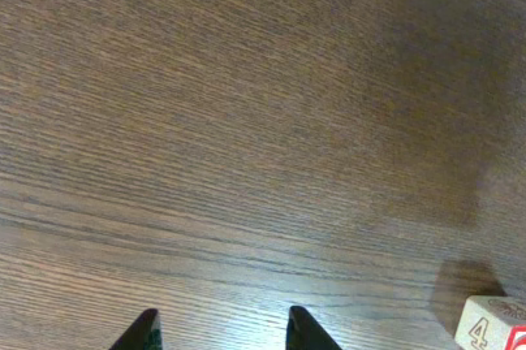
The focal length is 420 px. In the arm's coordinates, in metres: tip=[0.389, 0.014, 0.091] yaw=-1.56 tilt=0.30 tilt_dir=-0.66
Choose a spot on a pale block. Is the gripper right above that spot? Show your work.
Pale block: at (505, 332)
Spot straight below the gripper: (182, 207)
Gap right in the picture: about 0.162 m
Gap up in the picture: about -0.067 m
Picture right, in the arm's axes = (cos(yaw), sin(yaw)) = (cos(-1.56), sin(-1.56)) = (0.011, -1.000)
Picture up, in the arm's axes = (-sin(yaw), cos(yaw)) = (1.000, 0.011)
Move = gap right * picture right + gap up * picture up = 0.162 * (0.011, -1.000) + (-0.067) * (1.000, 0.011) = (-0.065, -0.163) m
Goal = tip + move = (0.389, 0.014) + (-0.065, -0.163) = (0.324, -0.149) m
Length of the move = sqrt((-0.065)^2 + (-0.163)^2) = 0.175 m
Lined up (within 0.02 m)? 0.175 >= 0.02, so no
